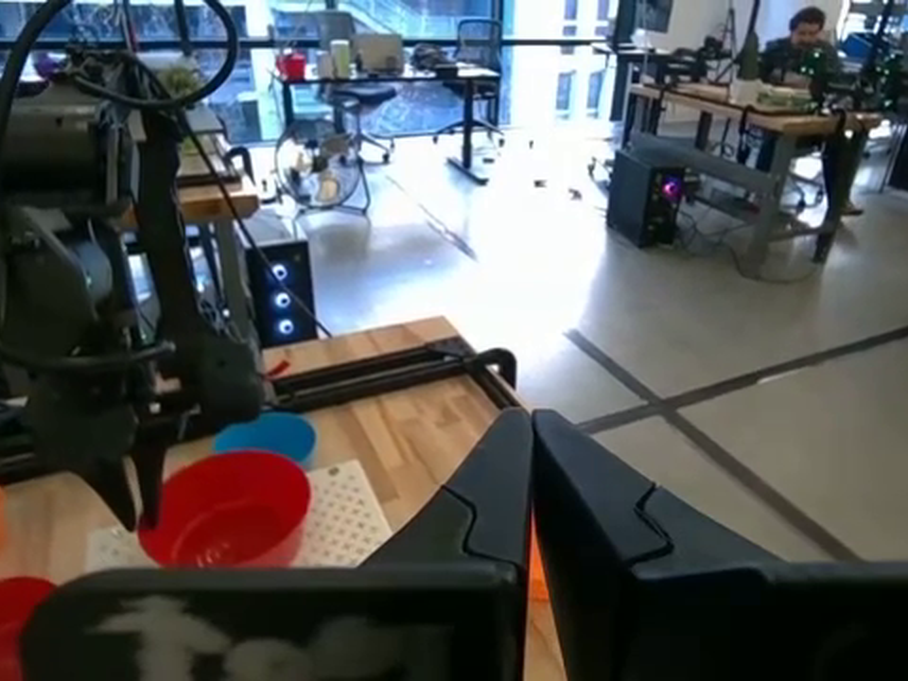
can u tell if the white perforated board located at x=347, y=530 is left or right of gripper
left
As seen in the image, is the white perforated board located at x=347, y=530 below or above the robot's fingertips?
below
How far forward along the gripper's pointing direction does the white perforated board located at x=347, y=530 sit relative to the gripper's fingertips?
307 mm
